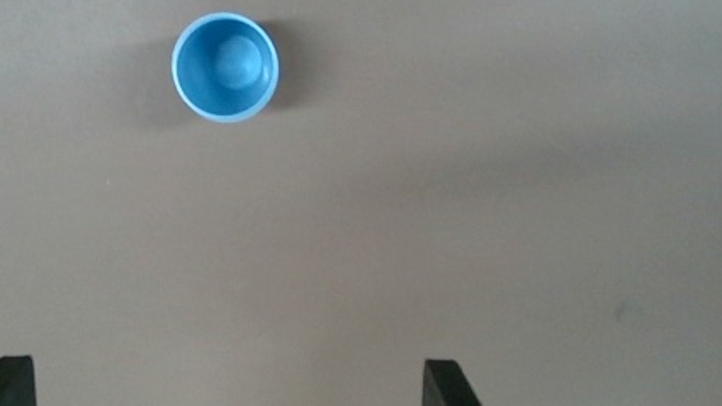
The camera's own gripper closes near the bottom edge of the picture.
* **the blue cup distance (gripper tips):** 17 inches
